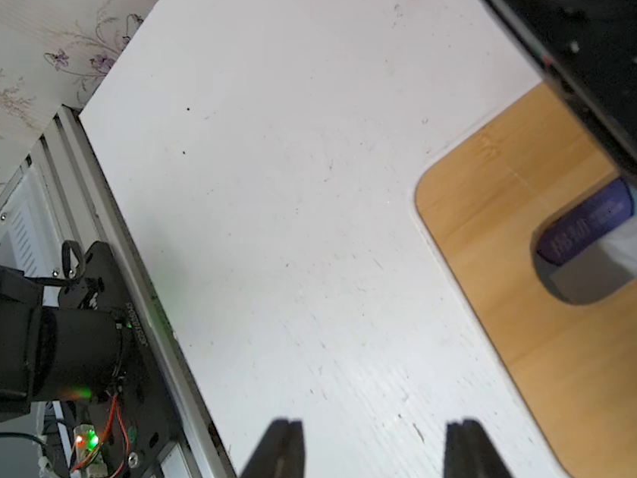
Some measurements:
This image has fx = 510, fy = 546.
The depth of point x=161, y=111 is 50.0 cm.
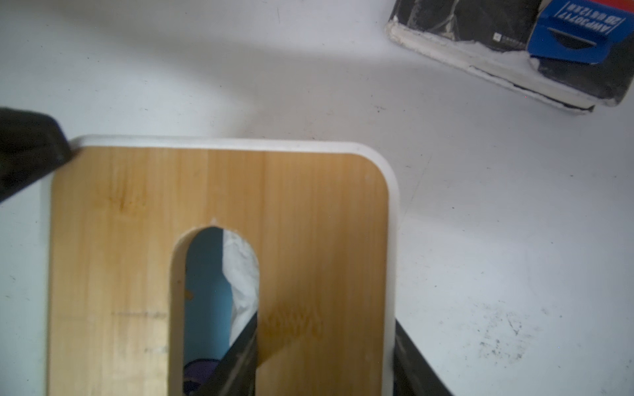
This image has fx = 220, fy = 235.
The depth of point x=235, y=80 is 16.8 cm.
